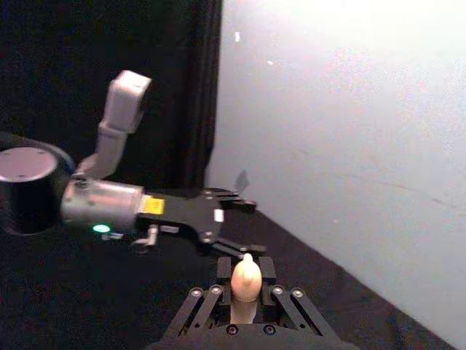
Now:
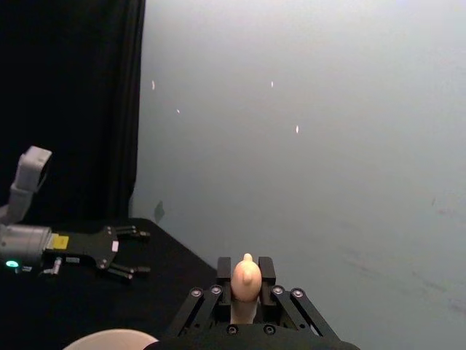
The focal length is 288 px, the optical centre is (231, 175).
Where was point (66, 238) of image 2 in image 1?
[161, 201]
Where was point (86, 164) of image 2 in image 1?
[164, 129]
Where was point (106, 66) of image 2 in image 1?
[186, 19]
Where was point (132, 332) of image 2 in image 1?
hidden
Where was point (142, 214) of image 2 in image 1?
[221, 184]
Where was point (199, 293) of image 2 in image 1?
on the gripper
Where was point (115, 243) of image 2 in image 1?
[218, 211]
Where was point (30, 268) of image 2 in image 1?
[120, 236]
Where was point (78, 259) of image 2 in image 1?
[176, 229]
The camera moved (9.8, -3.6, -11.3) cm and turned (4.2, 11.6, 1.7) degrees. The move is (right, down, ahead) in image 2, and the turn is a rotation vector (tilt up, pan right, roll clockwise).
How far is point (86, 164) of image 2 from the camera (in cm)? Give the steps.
Same point in image 1: (164, 129)
Lens distortion: small
With the camera's turn undone = (164, 129) rotated by (-4.2, -11.6, -1.7) degrees = (98, 151)
Disparity in y = 151 − 164 = -13 px
Pixels from centre = 151 − 175 = -24 px
Depth = (focal length × move down − pixels from centre × move ahead) ÷ disparity = (288 × (-3.6) − (-24) × (-11.3)) ÷ (-13) = (-1036.8 − 271.2) ÷ (-13) = -1308 ÷ (-13) = 100.6 cm
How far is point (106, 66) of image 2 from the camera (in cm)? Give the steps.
Same point in image 1: (186, 19)
Lens distortion: small
With the camera's turn undone = (186, 19) rotated by (-4.2, -11.6, -1.7) degrees = (122, 40)
Disparity in y = 40 − 66 = -26 px
Pixels from centre = 40 − 175 = -135 px
Depth = (focal length × move down − pixels from centre × move ahead) ÷ disparity = (288 × (-3.6) − (-135) × (-11.3)) ÷ (-26) = (-1036.8 − 1525.5) ÷ (-26) = -2562.3 ÷ (-26) = 98.6 cm
